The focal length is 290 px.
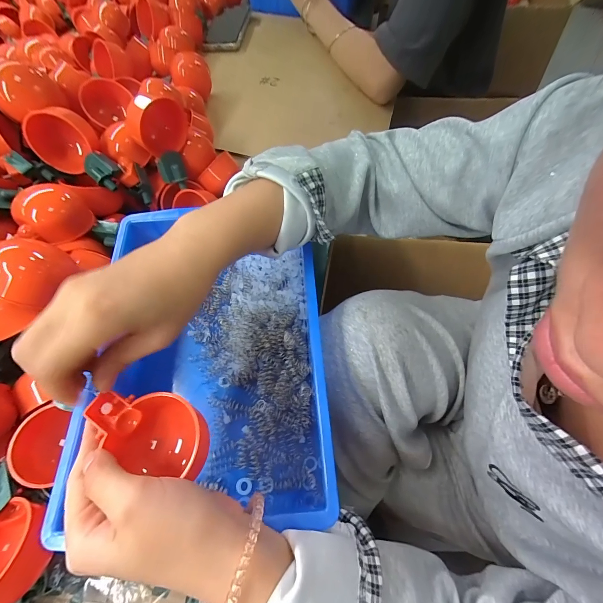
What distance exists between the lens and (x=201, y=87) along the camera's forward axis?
1.647 feet

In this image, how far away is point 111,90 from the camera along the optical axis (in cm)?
38.3

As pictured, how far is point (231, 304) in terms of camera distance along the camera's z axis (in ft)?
1.137

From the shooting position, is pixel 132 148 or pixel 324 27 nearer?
pixel 132 148

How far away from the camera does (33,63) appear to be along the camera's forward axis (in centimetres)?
48.3

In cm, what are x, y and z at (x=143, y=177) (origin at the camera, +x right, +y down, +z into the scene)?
(-19.3, -15.1, 35.5)

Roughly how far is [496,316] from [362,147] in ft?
0.654

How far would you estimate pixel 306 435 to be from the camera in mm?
288

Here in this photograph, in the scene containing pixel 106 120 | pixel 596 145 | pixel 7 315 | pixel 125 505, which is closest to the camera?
pixel 125 505

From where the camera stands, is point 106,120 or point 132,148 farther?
point 106,120

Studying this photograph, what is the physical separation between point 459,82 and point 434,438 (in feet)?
2.394

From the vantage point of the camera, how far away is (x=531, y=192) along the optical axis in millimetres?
204

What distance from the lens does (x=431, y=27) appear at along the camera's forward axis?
0.417 metres

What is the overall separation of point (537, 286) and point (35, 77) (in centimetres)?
53.7

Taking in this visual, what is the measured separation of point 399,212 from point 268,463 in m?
0.274

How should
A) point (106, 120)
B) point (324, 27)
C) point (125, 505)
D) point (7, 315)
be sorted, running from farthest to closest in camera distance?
point (324, 27), point (106, 120), point (7, 315), point (125, 505)

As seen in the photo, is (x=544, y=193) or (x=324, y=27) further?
(x=324, y=27)

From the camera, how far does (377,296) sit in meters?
0.307

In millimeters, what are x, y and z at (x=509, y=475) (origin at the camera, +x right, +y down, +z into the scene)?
(157, 132, 220)

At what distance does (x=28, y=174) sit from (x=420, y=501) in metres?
0.645

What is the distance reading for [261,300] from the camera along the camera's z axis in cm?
34.7

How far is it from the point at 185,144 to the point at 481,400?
1.494ft

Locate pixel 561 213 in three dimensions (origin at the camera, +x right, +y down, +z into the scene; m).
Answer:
(0.167, -0.057, 0.187)
